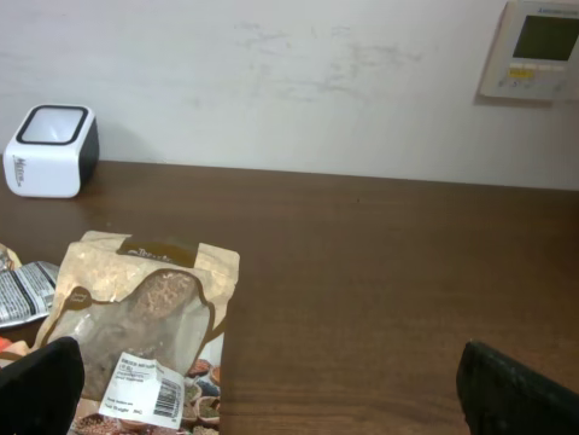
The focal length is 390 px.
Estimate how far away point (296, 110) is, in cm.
59.4
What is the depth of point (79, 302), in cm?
29.8
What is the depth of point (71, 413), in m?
0.090
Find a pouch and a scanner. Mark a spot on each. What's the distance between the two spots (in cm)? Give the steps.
Pouch: pixel (147, 320), depth ≈ 29.7 cm
Scanner: pixel (50, 150), depth ≈ 48.0 cm
Offset across the image ≈ 23.9 cm
Depth offset = 48.0 − 29.7 = 18.3 cm
Straight-line distance = √(offset across the image² + depth offset²) = √(23.9² + 18.3²) = 30.1 cm
